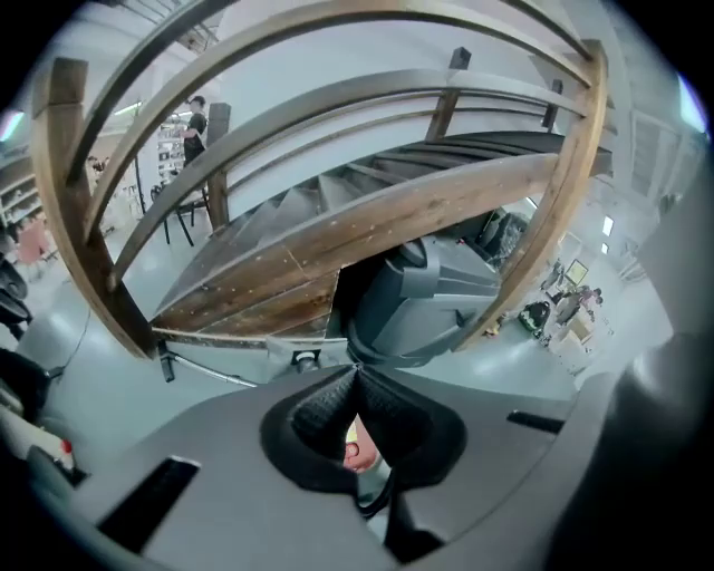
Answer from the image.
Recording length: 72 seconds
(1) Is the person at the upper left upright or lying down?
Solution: The person at the upper left is upright.
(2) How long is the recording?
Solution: The recording is 72 seconds long.
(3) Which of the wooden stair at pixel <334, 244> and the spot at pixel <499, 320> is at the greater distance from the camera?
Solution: the spot at pixel <499, 320>
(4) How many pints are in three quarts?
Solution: Six pints
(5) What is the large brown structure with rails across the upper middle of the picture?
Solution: It is a wooden staircase with curved-looking railings.
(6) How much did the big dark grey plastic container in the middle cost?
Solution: I can't tell its price from the photo.
